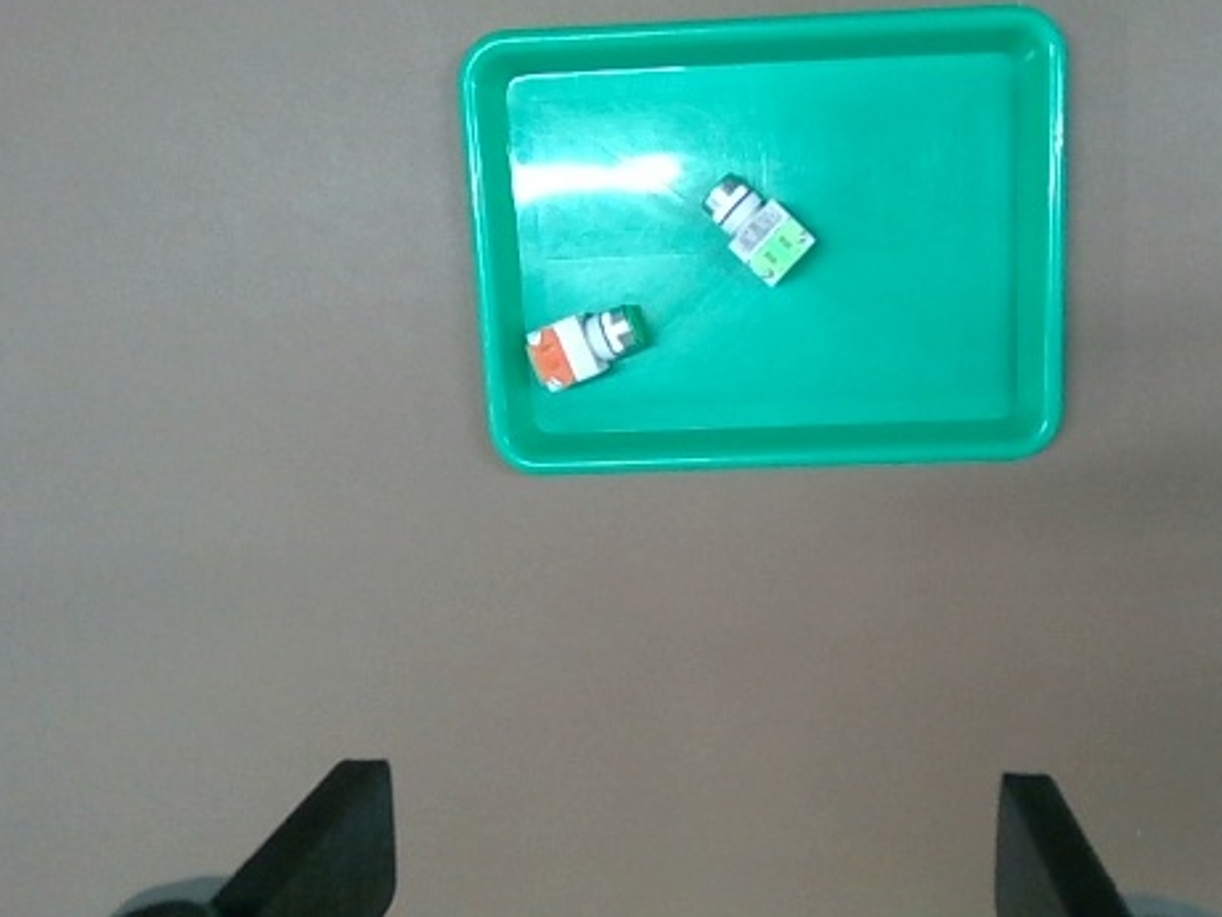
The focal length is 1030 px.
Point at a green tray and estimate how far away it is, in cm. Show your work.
Pixel: (902, 128)
Edge pixels: (478, 256), (1060, 229)
Apparent span = √((1060 − 478)² + (256 − 229)²) = 583 px
Actual span ≈ 33.5 cm
Depth = focal length × actual span ÷ apparent span = 1030 × 33.5 ÷ 583 = 59.2 cm
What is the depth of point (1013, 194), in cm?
59.7
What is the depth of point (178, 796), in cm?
69.2
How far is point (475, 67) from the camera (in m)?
0.571
